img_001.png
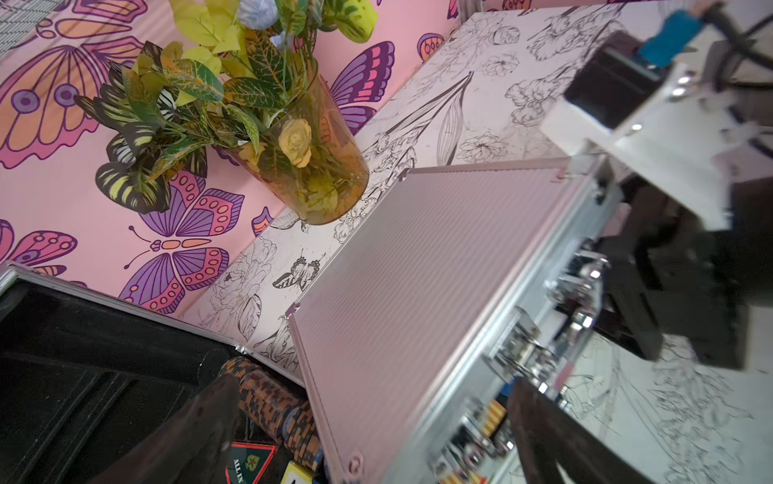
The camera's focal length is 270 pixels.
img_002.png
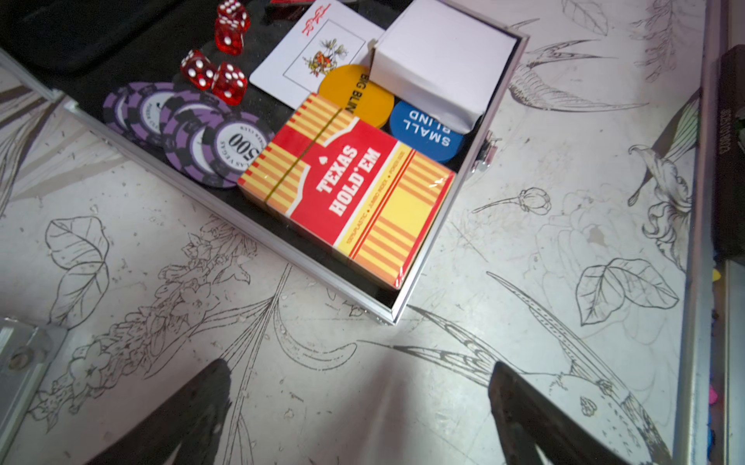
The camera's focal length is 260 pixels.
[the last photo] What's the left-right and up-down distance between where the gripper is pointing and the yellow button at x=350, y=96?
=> Left 7mm, up 83mm
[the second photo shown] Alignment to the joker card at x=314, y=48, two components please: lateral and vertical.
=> Left 31mm, up 110mm
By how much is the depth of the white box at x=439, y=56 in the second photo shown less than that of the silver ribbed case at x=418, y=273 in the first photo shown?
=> 35mm
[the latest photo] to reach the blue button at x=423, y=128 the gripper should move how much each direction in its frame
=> Right 38mm, up 67mm, forward 104mm
